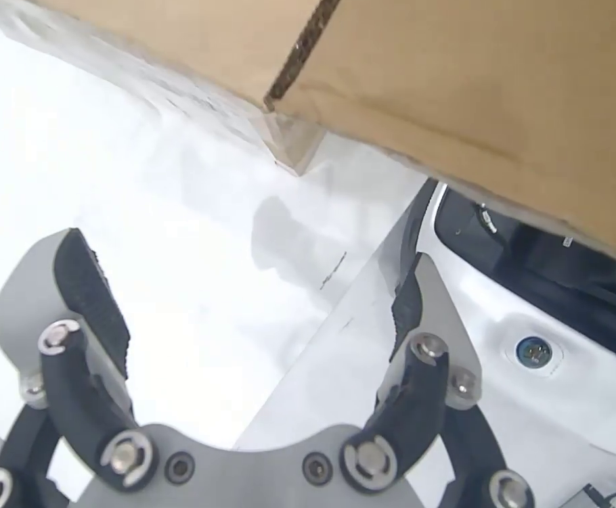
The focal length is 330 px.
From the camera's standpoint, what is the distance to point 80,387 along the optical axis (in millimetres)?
65

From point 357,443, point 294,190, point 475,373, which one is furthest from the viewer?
point 294,190

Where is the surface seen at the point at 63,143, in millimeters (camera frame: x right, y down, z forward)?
(-230, -105, 265)

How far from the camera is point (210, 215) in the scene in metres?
0.269

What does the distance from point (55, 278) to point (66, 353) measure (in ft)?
0.077

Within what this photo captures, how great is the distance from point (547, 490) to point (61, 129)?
0.546 meters

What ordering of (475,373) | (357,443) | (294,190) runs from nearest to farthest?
(357,443) → (475,373) → (294,190)

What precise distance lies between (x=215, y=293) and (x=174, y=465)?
0.225 m

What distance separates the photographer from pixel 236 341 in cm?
28.1

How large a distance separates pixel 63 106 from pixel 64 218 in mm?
107

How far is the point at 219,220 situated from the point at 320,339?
0.435 feet

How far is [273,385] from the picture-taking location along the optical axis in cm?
28.5

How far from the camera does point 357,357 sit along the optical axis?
0.930 ft

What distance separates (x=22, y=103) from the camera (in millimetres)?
261

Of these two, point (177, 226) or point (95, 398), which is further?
point (177, 226)

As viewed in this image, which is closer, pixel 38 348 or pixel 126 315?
pixel 38 348

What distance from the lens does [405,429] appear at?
0.072m

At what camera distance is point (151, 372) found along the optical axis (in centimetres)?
28.7

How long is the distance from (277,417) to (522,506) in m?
0.249

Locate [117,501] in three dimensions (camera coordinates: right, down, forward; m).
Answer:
(-0.033, 0.044, 0.052)

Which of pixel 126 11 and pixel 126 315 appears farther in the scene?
pixel 126 315

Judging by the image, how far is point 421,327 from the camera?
0.326 ft

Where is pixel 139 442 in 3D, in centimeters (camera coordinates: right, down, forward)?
(-3.2, 3.7, 5.8)
